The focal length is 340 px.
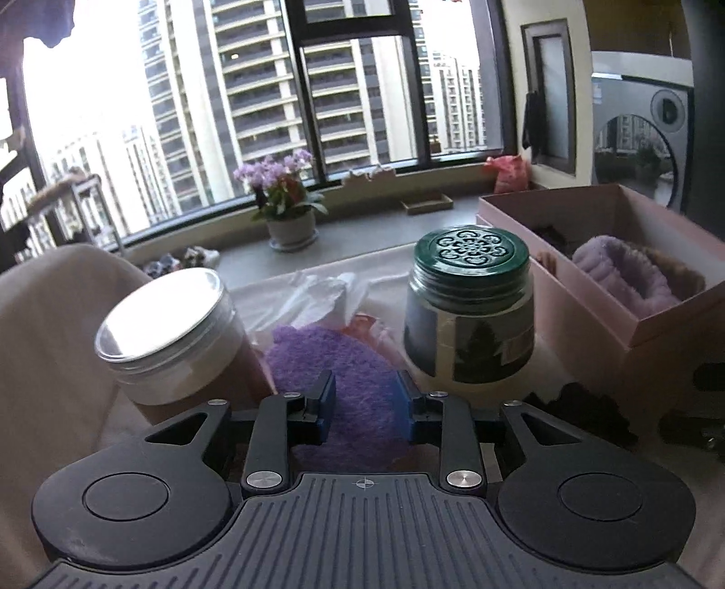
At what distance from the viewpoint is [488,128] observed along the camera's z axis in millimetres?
2242

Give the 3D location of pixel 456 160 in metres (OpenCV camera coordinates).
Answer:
(0.653, -0.984, 2.217)

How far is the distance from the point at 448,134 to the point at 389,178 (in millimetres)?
613

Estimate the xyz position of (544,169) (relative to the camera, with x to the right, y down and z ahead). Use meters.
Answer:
(1.241, -0.883, 1.967)

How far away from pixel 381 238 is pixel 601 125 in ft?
4.66

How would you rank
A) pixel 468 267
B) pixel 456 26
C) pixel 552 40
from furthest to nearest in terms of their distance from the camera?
pixel 456 26
pixel 552 40
pixel 468 267

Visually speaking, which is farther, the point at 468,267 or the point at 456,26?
the point at 456,26

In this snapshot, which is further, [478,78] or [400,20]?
[478,78]

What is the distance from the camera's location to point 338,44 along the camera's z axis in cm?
173.8

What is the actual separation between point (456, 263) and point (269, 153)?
7.209ft

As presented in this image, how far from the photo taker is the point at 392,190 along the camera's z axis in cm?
217.0

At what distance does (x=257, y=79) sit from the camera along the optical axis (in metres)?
1.75

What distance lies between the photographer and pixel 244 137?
1.94m

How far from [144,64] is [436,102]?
2.06 m

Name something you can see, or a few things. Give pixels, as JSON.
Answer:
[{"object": "silver-lidded jar", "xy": [177, 335]}, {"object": "green-lidded jar", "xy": [469, 304]}]

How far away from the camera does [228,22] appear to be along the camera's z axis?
1482 millimetres

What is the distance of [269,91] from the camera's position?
181.5cm

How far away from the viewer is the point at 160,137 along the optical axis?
1.76 metres
